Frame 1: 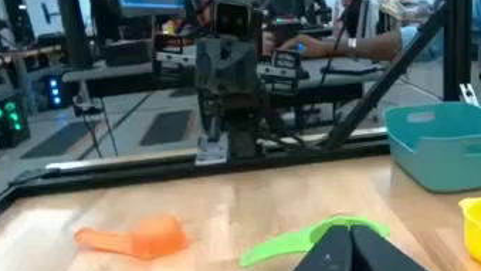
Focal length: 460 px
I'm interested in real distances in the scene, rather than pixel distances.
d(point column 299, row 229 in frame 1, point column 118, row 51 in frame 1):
0.841 m
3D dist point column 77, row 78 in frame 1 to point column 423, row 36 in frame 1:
0.814 m
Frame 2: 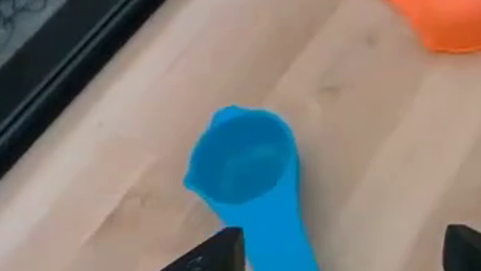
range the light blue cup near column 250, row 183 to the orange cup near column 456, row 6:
0.173 m
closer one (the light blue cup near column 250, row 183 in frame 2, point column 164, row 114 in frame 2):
The light blue cup near column 250, row 183 in frame 2
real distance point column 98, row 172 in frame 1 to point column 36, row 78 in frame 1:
5.409 m
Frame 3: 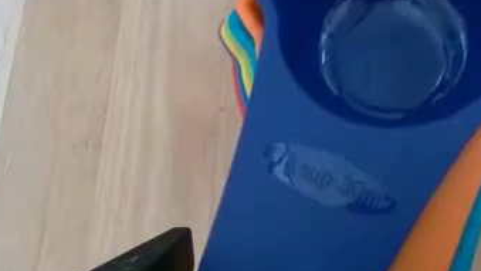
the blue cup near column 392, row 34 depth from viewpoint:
0.110 m
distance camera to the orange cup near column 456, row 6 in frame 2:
0.283 m
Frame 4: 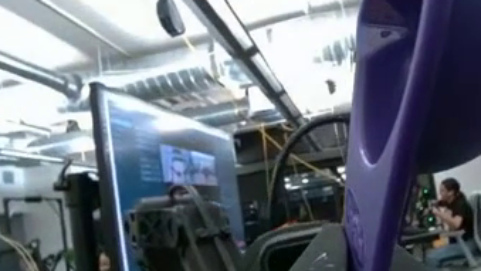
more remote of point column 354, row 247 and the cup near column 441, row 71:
Point column 354, row 247
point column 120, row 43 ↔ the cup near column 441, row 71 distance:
4.652 m
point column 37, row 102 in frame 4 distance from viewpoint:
4.981 m
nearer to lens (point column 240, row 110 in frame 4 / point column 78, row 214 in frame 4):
Point column 78, row 214 in frame 4
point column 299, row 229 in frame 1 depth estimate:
0.536 m
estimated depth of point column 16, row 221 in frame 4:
5.130 m
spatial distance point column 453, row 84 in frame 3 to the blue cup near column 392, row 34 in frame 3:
0.020 m
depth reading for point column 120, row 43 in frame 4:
4.504 m
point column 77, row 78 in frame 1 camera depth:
1.169 m
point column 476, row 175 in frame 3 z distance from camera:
0.085 m
